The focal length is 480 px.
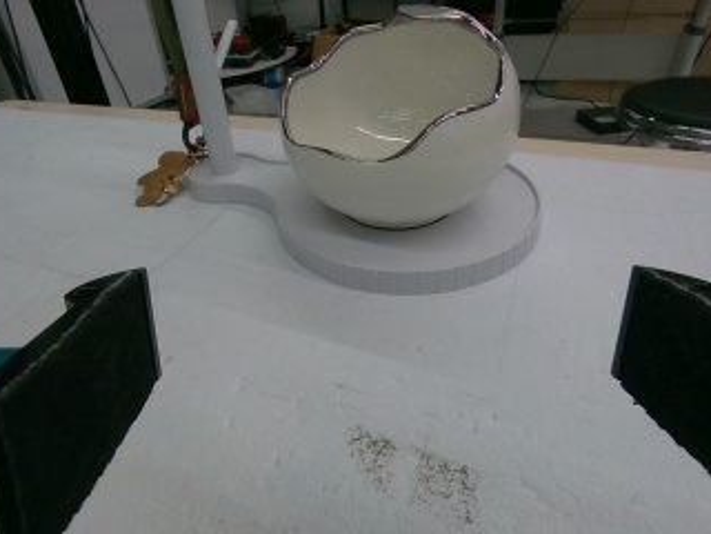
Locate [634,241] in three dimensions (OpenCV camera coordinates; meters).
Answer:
(0.161, -0.015, 0.286)

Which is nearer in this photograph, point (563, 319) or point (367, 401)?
point (367, 401)

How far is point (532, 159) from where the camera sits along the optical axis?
1.247ft

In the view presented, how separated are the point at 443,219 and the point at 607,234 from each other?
0.321 feet

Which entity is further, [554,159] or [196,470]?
[554,159]

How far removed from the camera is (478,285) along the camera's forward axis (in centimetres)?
26.1

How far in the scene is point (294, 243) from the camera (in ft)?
0.931

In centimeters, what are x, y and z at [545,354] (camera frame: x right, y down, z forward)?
(8.5, 3.9, 22.1)

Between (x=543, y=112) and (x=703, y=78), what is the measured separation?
1155mm

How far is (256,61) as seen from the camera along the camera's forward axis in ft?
8.992

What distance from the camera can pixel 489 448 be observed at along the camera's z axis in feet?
0.607

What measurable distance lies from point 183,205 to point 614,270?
0.284m

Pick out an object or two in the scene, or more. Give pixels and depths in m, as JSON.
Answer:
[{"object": "egg-shaped bowl", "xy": [396, 123], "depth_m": 0.307}]

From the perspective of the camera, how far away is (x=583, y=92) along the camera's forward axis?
217.6cm

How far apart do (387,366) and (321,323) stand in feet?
0.142

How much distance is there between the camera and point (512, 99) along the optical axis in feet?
0.794

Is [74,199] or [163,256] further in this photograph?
[74,199]

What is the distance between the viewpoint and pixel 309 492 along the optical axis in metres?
0.173
